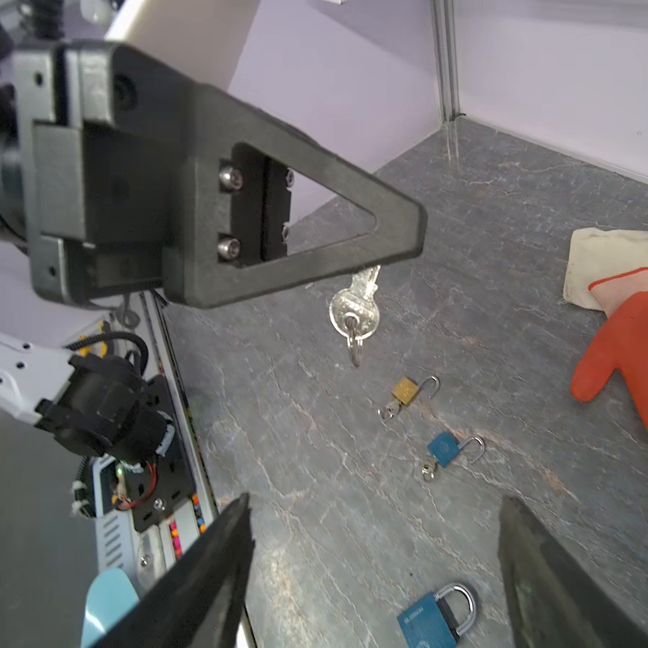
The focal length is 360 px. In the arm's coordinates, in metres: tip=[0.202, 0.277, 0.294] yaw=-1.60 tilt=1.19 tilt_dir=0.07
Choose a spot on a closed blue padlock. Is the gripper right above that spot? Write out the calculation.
Closed blue padlock: at (434, 616)
Going straight down, the gripper lands at: (453, 605)
Gap right in the picture ≈ -0.015 m
Gap up in the picture ≈ -0.007 m
Picture right, in the arm's axes = (cos(yaw), sin(yaw)) = (cos(-1.60), sin(-1.60)) = (-0.029, -1.000)
Picture up, in the arm's axes = (-sin(yaw), cos(yaw)) = (1.000, -0.029)
Move = gap right * picture right + gap up * picture up = -0.015 * (-0.029, -1.000) + (-0.007) * (1.000, -0.029) = (-0.007, 0.015) m
Goal = tip + move = (0.202, 0.277) + (-0.007, 0.015) = (0.195, 0.292) m
Length of the move = sqrt((-0.007)^2 + 0.015^2) = 0.017 m
Lined up (within 0.02 m)? 0.017 < 0.02, so yes
